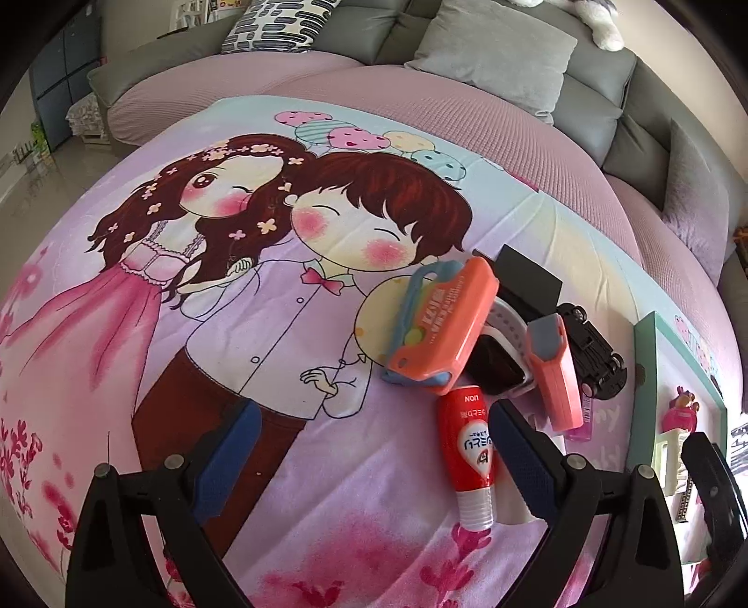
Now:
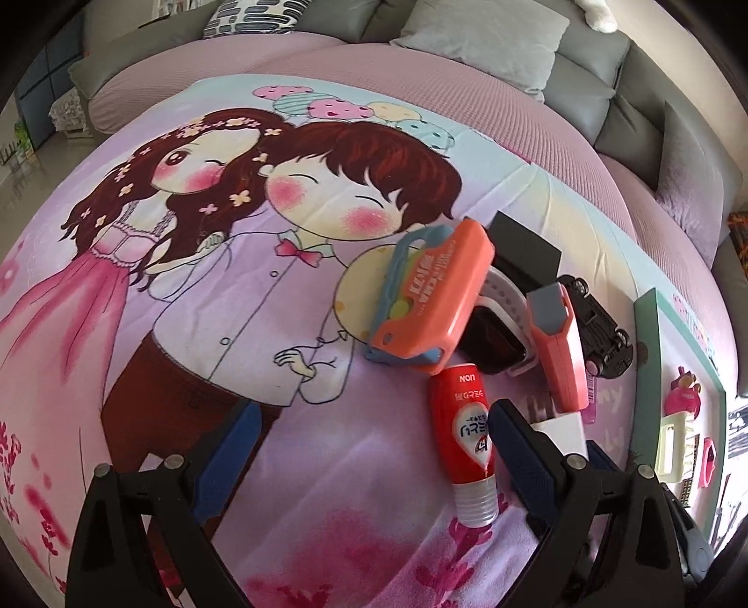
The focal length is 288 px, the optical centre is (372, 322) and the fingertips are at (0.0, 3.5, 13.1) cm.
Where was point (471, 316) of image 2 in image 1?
[476, 344]
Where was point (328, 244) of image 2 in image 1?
[349, 274]
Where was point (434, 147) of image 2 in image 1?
[447, 179]
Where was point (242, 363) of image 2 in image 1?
[271, 380]
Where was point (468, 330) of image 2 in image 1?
[474, 356]
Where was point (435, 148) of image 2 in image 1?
[448, 179]
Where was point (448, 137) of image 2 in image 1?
[460, 167]
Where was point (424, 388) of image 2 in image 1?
[433, 407]
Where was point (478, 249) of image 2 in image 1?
[484, 284]
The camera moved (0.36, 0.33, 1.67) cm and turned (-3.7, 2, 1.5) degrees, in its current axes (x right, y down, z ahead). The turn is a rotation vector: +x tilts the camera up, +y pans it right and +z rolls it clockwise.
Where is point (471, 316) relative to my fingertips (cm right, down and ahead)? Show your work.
Same point in image 1: (476, 344)
Lens distortion: small
Corrected for the turn = (476, 344) rotated by (3.7, -2, -1.5) degrees = (465, 323)
Shift in y = 323 - 316 = 7 px, too small to triangulate
Estimated depth: about 12.6 cm
Right of the camera: about 4.5 cm
Down from the camera: about -0.2 cm
Offset = (right, down, depth) - fingertips = (4.5, -0.2, 12.6) - (0.0, 3.5, 13.1) = (4.5, -3.7, -0.5) cm
Would the fingertips close on that exact spot? no
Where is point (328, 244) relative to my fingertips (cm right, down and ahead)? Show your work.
Same point in image 1: (349, 274)
Lens distortion: too large to triangulate
Estimated depth: about 15.4 cm
Right of the camera = (x - centre x) * depth / focal length = (328 - 372) * 15.4 / 288 = -2.4 cm
Down from the camera = (y - centre y) * depth / focal length = (244 - 322) * 15.4 / 288 = -4.2 cm
Offset = (right, down, depth) - fingertips = (-2.4, -4.2, 15.4) - (0.0, 3.5, 13.1) = (-2.4, -7.7, 2.3) cm
Would the fingertips close on that exact spot? no
